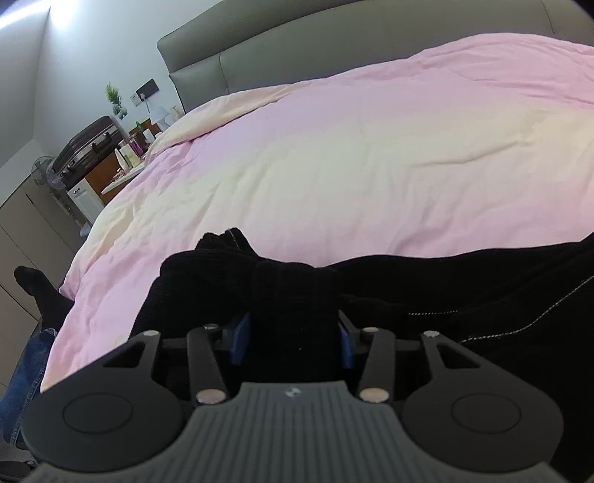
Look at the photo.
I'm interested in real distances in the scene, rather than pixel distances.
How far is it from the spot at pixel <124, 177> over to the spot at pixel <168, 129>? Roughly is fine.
It's about 73 cm.
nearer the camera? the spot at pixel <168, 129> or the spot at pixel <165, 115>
It's the spot at pixel <168, 129>.
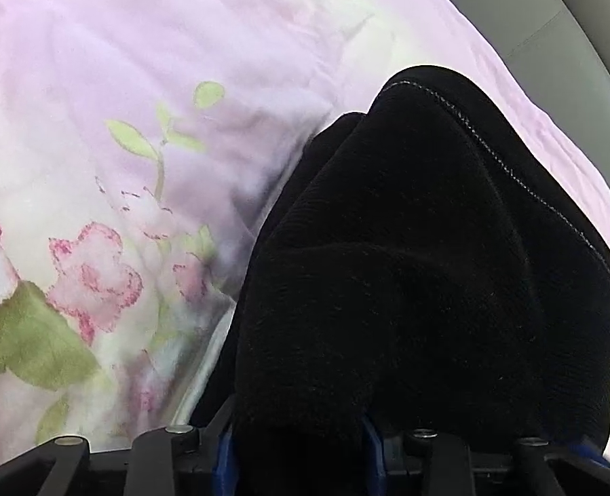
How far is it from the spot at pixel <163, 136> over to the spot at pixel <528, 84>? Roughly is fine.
It's about 108 cm.
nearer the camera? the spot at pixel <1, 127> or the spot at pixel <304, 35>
It's the spot at pixel <1, 127>.
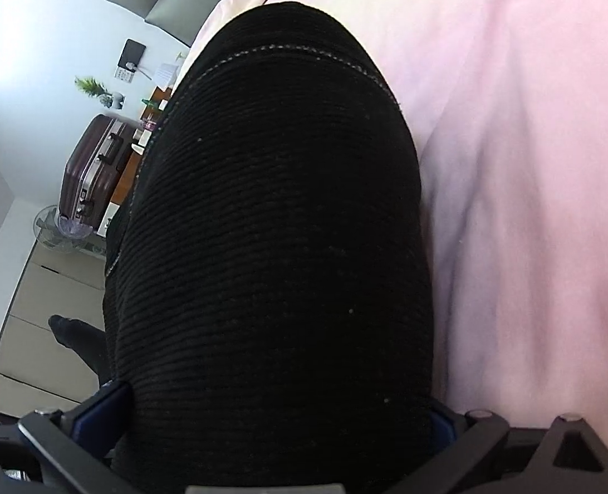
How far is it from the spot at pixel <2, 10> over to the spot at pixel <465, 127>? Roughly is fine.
It's about 208 cm.
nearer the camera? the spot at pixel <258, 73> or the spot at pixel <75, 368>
It's the spot at pixel <258, 73>.
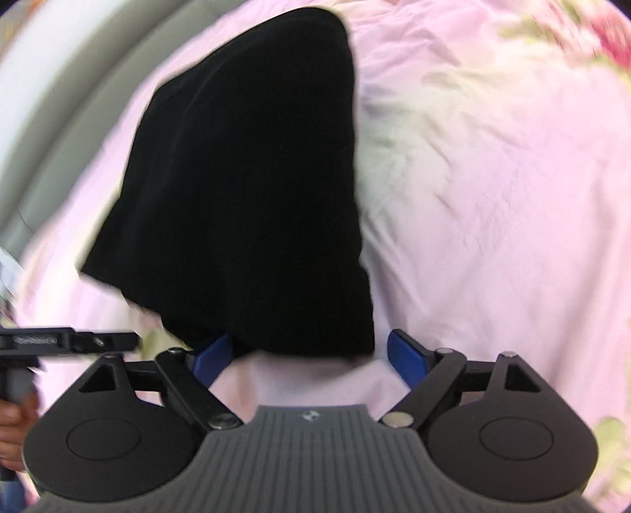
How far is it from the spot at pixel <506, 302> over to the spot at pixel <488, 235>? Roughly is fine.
It's about 4 cm.
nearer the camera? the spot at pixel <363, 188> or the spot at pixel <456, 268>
It's the spot at pixel <456, 268>.
